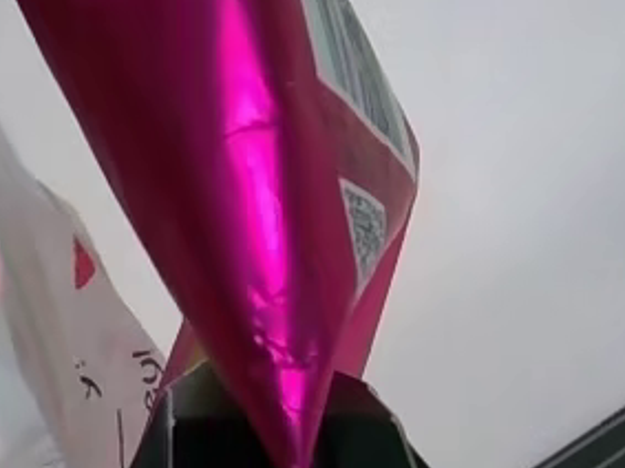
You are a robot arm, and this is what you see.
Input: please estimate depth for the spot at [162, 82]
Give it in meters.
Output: 0.070
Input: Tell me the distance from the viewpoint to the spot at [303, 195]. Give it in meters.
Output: 0.068
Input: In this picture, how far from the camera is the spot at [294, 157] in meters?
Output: 0.069
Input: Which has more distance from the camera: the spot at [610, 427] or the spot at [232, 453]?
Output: spot at [610, 427]
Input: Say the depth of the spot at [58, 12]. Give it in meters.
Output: 0.075
